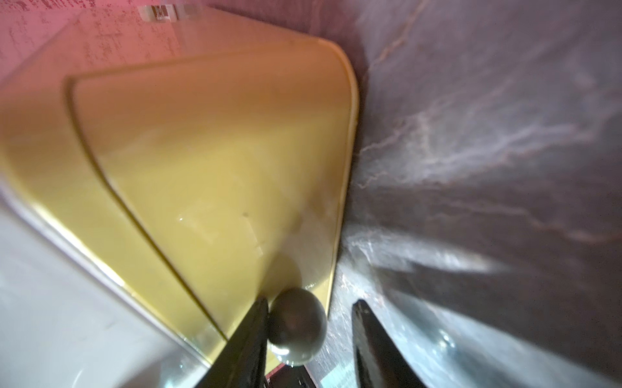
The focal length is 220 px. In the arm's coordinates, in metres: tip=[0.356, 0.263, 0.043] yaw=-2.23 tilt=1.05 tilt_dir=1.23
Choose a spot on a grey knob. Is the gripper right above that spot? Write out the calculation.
Grey knob: pixel (296, 317)
Spot straight below the gripper: (308, 314)
Offset right in the image ≈ 0.001 m
Offset up in the image ≈ 0.006 m
Image right, in the arm's axes = (cos(yaw), sin(yaw)) = (cos(-2.23), sin(-2.23)) = (-0.612, -0.790)
Image up, in the arm's axes = (-sin(yaw), cos(yaw)) = (0.790, -0.612)
Move = offset right × image right + offset up × image up = 0.001 × (-0.612, -0.790) + 0.006 × (0.790, -0.612) = (0.004, -0.004) m
New position = tip + move = (0.356, 0.263) + (0.004, -0.004) = (0.360, 0.259) m
Length of the move = √(0.004² + (-0.004)²) = 0.006 m
Lined up (within 0.02 m)? 0.006 < 0.02, so yes
